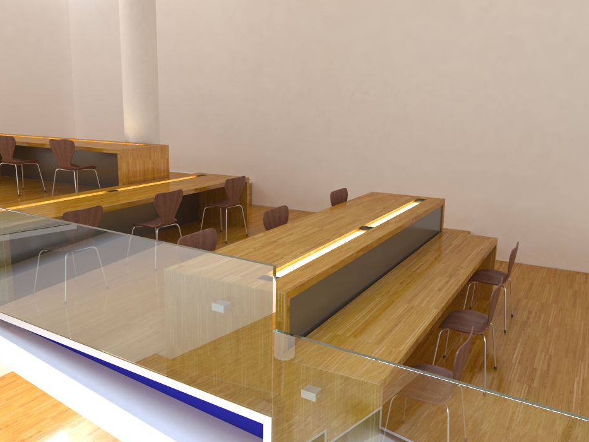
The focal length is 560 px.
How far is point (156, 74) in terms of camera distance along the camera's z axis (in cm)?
684

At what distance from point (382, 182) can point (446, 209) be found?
878 millimetres

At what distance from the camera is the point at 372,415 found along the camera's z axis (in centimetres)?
243

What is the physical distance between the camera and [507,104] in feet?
20.8

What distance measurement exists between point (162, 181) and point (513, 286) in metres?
3.93

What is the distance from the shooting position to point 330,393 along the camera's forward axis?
254cm

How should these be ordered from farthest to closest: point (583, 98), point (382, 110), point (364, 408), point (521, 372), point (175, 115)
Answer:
point (175, 115), point (382, 110), point (583, 98), point (521, 372), point (364, 408)

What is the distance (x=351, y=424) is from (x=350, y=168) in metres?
5.19

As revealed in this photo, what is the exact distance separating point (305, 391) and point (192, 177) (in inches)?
178

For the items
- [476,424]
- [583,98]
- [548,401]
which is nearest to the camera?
[476,424]

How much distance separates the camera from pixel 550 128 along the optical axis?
20.3ft

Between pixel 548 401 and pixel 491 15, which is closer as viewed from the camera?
pixel 548 401

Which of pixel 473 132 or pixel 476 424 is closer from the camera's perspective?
pixel 476 424

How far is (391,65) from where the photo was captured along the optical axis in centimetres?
691

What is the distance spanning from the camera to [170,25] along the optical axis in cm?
840

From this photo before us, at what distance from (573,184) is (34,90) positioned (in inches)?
314

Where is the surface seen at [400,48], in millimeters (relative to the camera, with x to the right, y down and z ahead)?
(1298, -2105, 6819)

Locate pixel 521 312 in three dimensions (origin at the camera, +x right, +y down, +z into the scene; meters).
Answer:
(2.05, 0.82, 5.05)

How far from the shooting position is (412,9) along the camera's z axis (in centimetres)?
667

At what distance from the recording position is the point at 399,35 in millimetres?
6790

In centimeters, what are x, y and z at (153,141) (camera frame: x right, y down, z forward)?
(-174, -99, 692)

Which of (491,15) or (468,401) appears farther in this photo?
(491,15)

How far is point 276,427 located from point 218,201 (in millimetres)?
4454
